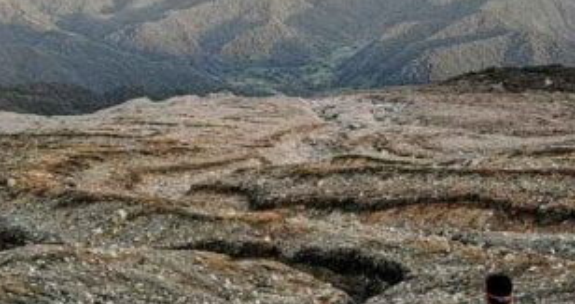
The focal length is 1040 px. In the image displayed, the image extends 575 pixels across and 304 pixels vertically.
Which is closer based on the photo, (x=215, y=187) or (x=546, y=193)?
(x=546, y=193)

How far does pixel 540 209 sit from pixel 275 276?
13.9 m

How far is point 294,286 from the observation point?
34.6 meters

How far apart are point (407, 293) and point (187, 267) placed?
25.3ft

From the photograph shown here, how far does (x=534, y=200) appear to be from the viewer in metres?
44.6

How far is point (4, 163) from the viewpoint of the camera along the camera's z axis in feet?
222

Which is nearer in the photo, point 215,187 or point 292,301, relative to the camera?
point 292,301

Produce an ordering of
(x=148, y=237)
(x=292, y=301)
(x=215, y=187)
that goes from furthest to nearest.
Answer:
(x=215, y=187) > (x=148, y=237) > (x=292, y=301)

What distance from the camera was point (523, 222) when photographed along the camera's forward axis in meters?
43.5

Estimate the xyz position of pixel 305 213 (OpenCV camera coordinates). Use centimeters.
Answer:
(90, 303, 5119)

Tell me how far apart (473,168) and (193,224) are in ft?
50.3

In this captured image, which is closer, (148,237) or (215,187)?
(148,237)

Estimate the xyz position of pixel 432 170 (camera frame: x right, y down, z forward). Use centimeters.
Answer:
(737, 95, 5264)

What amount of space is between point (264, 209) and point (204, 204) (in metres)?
3.12

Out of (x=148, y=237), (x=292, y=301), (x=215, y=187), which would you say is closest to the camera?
(x=292, y=301)

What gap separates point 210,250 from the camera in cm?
4063

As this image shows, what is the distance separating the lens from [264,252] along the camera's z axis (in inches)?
1550

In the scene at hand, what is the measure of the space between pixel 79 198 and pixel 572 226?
23.0 meters

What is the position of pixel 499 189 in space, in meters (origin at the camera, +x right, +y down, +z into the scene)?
(9.65, 1.69, 46.76)

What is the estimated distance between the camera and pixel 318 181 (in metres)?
55.0

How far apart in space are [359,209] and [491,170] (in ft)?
22.2

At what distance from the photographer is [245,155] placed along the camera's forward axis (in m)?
76.6

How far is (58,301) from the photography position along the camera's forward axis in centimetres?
3020
